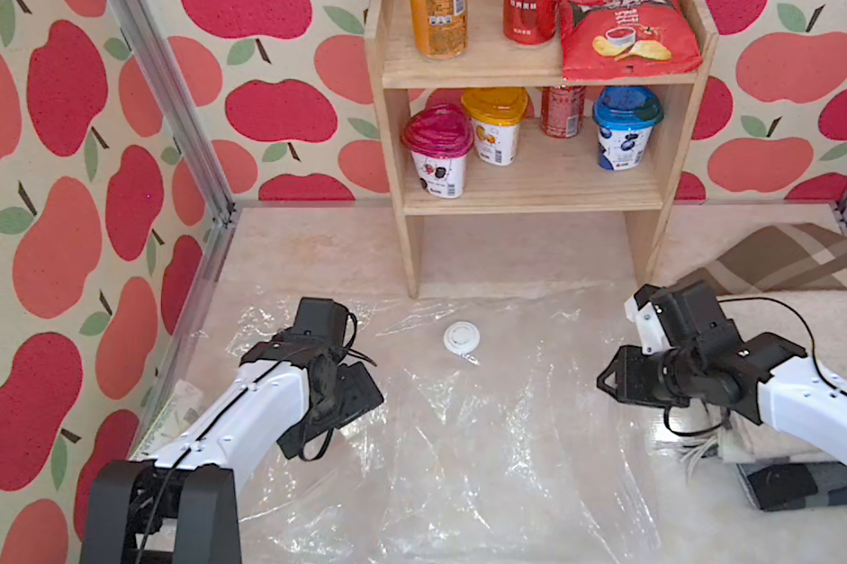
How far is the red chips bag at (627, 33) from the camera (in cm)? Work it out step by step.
Physical size ~ 16.0 cm
Edges: (558, 33), (696, 33)
Size in the image = 696 - 558 = 138 px
Focal length ~ 660 px
Depth = focal length * physical size / size in the image = 660 * 16.0 / 138 = 76.5 cm
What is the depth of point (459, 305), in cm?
109.8
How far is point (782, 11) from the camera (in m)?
0.989
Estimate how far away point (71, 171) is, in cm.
84.7
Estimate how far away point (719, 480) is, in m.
0.898
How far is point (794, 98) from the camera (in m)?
1.111
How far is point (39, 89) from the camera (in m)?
0.768
